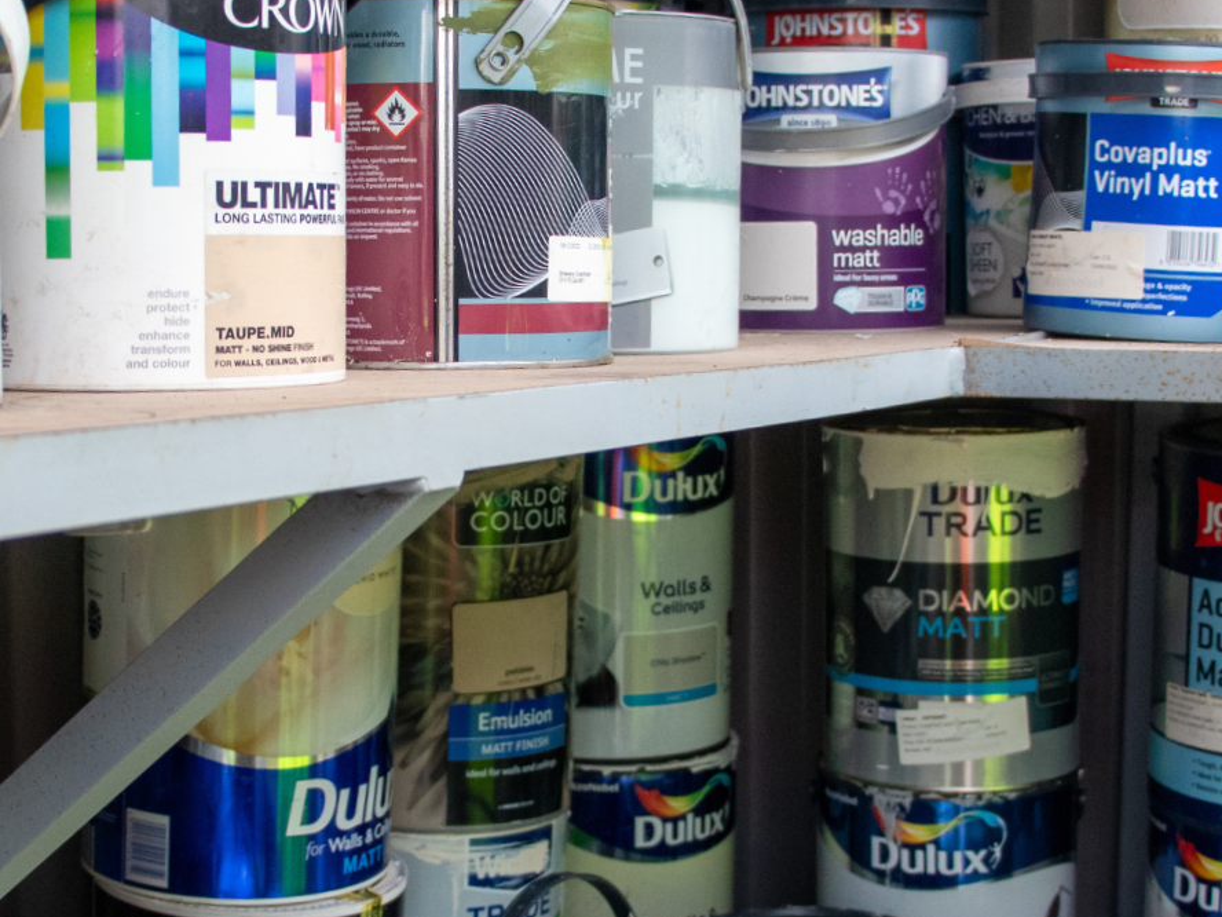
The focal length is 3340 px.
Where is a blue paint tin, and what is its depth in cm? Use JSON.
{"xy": [1167, 190], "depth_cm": 192.4}
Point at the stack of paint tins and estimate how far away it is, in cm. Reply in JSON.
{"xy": [482, 734], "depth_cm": 205.3}
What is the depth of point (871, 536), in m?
2.20
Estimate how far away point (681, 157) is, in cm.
182.8
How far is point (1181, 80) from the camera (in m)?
1.91
